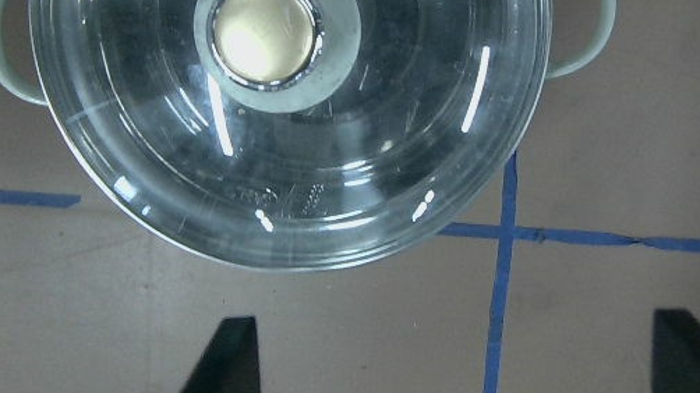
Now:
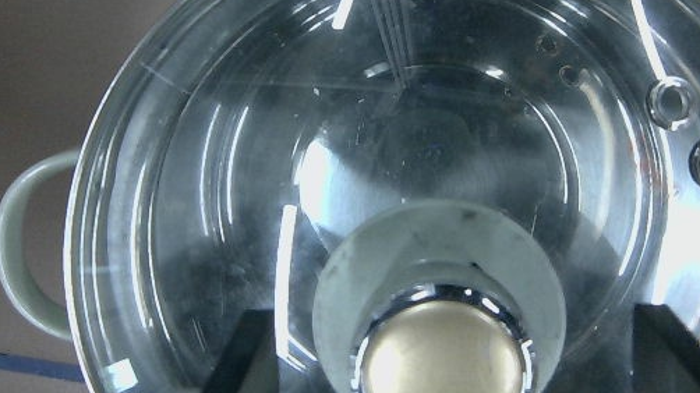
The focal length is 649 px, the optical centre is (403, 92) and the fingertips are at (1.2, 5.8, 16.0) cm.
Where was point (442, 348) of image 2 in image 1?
[261, 13]
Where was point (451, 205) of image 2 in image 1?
out of view
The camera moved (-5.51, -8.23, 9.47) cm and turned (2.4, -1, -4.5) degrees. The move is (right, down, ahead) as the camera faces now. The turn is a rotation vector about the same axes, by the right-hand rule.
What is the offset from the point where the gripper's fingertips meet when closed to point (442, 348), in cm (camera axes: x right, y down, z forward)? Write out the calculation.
Same point in image 1: (261, 13)
Lens distortion: small
With the camera's turn undone = (261, 13) rotated by (-2.4, 1, 4.5) degrees = (279, 30)
Parallax in y = 30 - 348 = -318 px
Pixels from centre = 30 - 92 = -62 px
Depth = (focal length × move down - pixels from centre × move ahead) / parallax = (649 × (-8.23) - (-62) × 9.47) / (-318) = (-5341.27 - (-587.14)) / (-318) = -4754.13 / (-318) = 15.0 cm
Right of the camera = (x - centre x) × depth / focal length = (442 - 403) × 15.0 / 649 = 0.9 cm
Down from the camera = (y - centre y) × depth / focal length = (348 - 92) × 15.0 / 649 = 5.9 cm
Offset = (right, down, depth) - fingertips = (0.9, 5.9, 15.0) - (1.2, 5.8, 16.0) = (-0.3, 0.1, -1.0) cm
Between the fingers? yes
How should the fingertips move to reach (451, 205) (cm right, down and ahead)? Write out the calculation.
Same point in image 1: out of view, so can't triangulate
Depth ≈ 17.6 cm
Right of the camera = (x - centre x) × depth / focal length = (451 - 403) × 17.6 / 649 = 1.3 cm
Down from the camera = (y - centre y) × depth / focal length = (205 - 92) × 17.6 / 649 = 3.1 cm
Offset = (right, down, depth) - fingertips = (1.3, 3.1, 17.6) - (1.2, 5.8, 16.0) = (0.1, -2.7, 1.6) cm
Between the fingers? no
